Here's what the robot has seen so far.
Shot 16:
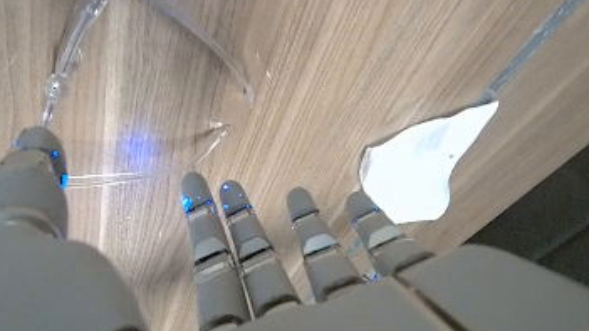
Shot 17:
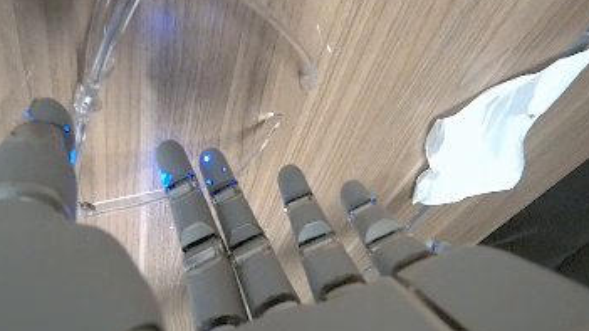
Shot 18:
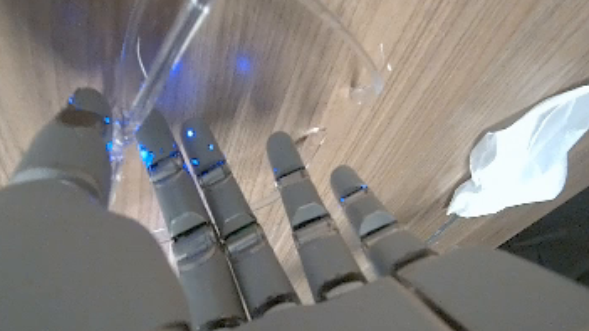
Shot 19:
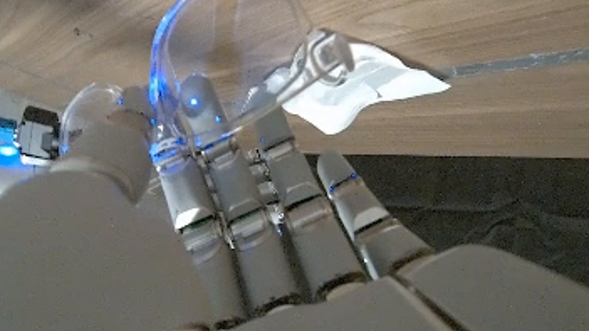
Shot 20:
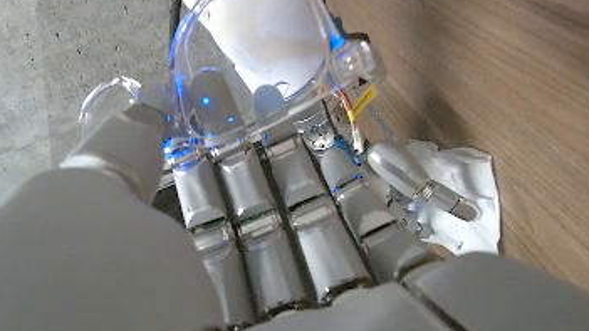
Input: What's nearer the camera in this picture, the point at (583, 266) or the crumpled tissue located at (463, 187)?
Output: The point at (583, 266).
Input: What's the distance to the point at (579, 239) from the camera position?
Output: 304 mm.
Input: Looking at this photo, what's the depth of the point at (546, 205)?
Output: 328 mm.
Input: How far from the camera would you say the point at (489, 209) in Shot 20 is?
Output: 391 mm.
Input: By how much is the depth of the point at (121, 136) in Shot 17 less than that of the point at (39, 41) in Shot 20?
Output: 631 mm.
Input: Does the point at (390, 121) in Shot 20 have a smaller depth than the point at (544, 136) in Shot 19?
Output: No.
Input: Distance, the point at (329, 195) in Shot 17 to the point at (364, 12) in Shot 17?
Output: 184 mm.
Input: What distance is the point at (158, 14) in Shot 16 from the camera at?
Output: 230 mm.
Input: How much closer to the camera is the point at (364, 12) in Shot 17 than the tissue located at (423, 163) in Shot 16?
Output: 189 mm.
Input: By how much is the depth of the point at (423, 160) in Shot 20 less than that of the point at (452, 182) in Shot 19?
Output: 143 mm.
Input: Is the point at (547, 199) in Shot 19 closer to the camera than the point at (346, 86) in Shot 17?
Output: No.
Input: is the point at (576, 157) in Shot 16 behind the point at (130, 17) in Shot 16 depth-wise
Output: Yes.
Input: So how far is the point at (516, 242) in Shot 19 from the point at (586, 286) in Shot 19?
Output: 81 mm.
